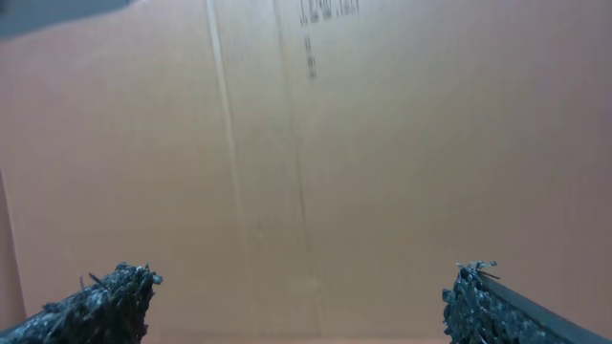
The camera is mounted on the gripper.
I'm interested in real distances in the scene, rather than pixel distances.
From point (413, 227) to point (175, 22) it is 0.614 metres.
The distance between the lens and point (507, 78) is 0.493 metres.
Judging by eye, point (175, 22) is 0.625 metres from the camera.
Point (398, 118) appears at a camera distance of 0.542 metres.
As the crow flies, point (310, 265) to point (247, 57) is 0.423 metres.
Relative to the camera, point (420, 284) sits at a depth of 0.564 metres.
